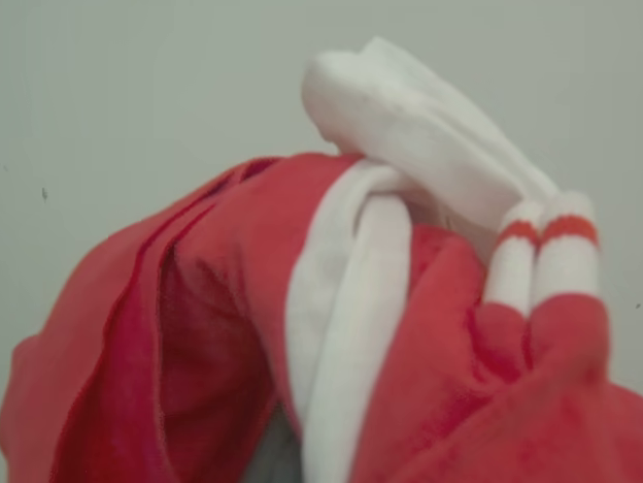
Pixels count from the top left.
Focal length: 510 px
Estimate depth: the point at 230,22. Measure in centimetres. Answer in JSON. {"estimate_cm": 38.8}
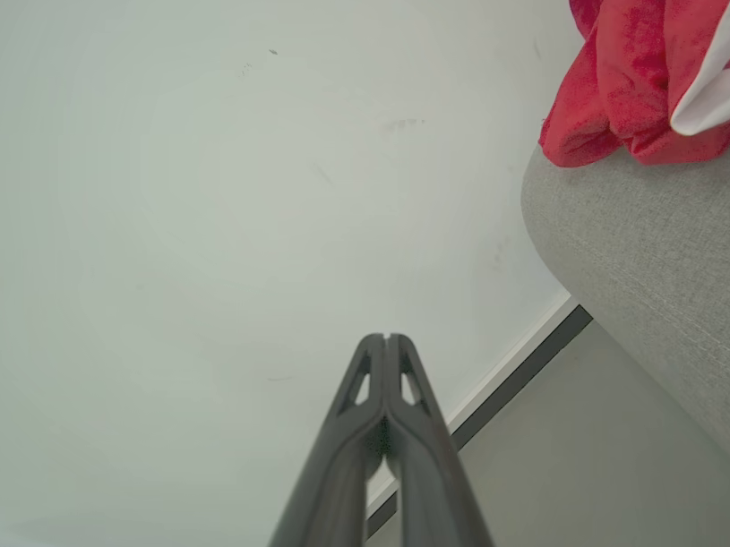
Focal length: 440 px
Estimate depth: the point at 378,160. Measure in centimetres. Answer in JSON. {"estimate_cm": 57.2}
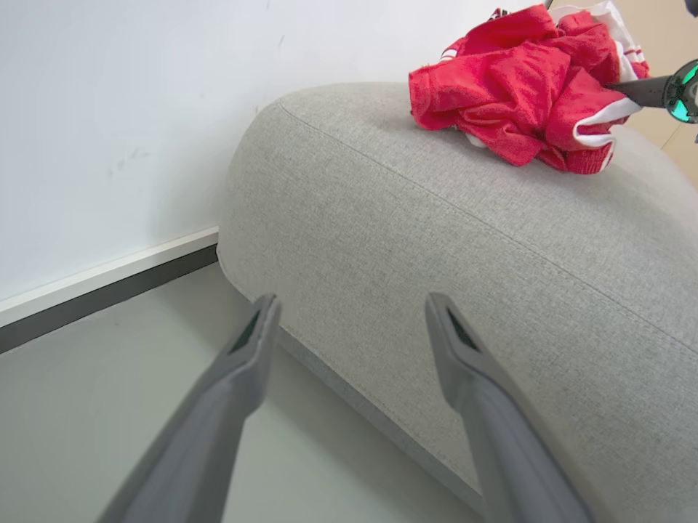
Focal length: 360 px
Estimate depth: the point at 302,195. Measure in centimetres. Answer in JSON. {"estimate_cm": 33.7}
